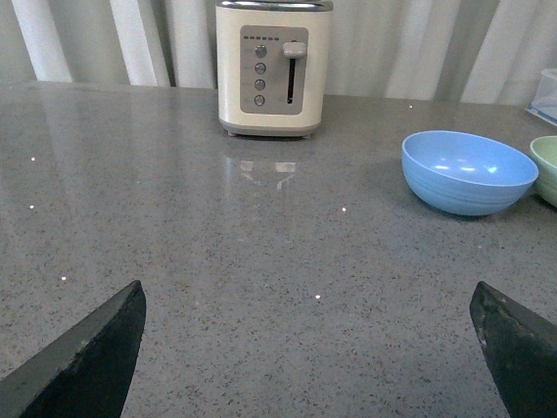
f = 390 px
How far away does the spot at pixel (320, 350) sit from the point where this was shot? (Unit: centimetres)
Roughly 26.6 cm.
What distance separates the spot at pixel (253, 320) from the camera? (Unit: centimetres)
28.5 cm.
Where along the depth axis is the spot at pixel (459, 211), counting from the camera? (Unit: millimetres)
Estimated at 403 mm.
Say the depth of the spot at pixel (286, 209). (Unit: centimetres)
About 41.7 cm.
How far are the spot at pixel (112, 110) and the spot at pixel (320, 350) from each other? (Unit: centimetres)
The distance is about 56.4 cm.
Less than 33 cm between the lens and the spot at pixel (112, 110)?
no
